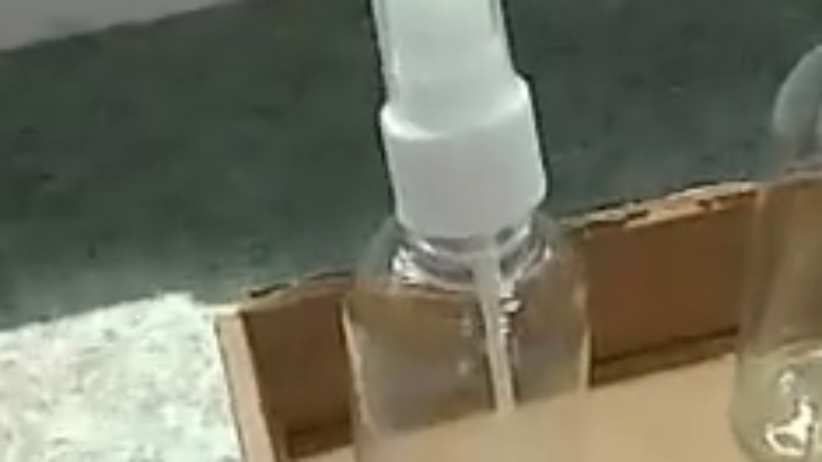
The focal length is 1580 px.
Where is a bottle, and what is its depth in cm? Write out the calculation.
Position in the image: (463, 309)
Endpoints: (351, 290), (578, 270)
Span in pixels = √((578 - 351)² + (290 - 270)²) = 228 px
Real span ≈ 3.7 cm
Depth = focal length × real span / span in pixels = 1580 × 3.7 / 228 = 25.6 cm
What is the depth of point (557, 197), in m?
0.396
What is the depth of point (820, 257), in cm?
28.1
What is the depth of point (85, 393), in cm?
36.2
